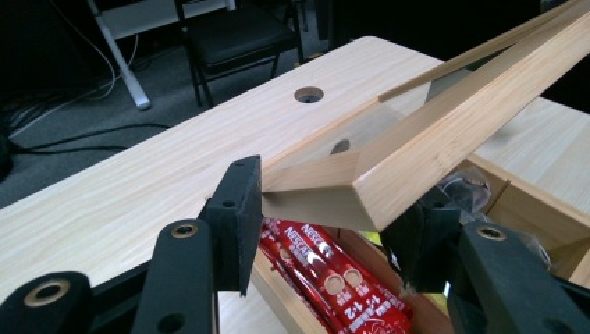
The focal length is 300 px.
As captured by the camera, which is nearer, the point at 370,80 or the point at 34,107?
the point at 370,80

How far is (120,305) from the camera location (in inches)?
2.47

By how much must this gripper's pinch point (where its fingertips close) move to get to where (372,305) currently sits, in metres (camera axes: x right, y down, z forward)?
(0.047, 0.095, 0.109)

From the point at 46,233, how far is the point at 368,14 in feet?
4.564

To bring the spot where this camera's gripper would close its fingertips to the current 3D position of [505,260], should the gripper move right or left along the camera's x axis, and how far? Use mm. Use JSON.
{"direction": "right", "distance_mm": 32}

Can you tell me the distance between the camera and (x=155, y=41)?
2146mm

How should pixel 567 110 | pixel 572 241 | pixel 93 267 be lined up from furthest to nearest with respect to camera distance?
pixel 567 110, pixel 93 267, pixel 572 241

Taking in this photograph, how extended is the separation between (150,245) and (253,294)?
0.428 ft

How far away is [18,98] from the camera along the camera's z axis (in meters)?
1.733

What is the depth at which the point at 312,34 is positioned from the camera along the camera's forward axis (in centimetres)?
208.0

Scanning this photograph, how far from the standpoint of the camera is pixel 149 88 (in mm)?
1779

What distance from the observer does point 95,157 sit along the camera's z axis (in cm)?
138.1

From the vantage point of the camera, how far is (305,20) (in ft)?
7.202

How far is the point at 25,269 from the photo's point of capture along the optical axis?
0.318 metres

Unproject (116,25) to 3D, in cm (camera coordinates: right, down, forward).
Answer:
(-99.0, -78.2, 165.8)

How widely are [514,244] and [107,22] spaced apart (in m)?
2.055

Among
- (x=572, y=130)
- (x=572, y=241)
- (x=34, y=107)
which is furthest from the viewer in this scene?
(x=34, y=107)

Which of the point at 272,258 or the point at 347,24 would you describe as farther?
the point at 347,24

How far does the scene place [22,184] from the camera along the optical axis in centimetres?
129.0

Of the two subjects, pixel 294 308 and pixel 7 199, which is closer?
pixel 294 308

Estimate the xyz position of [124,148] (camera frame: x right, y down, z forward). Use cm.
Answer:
(-80.3, -8.9, 141.6)

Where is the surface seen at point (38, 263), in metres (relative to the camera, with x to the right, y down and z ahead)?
(-0.275, 0.103, 0.321)

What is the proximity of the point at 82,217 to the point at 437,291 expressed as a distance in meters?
0.406

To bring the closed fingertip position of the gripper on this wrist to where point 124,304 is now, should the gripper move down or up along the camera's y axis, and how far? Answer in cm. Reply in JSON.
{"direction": "down", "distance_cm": 2.1}

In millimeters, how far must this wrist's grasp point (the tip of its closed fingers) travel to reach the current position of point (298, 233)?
158

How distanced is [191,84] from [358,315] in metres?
1.806

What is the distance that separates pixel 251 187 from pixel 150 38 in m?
2.438
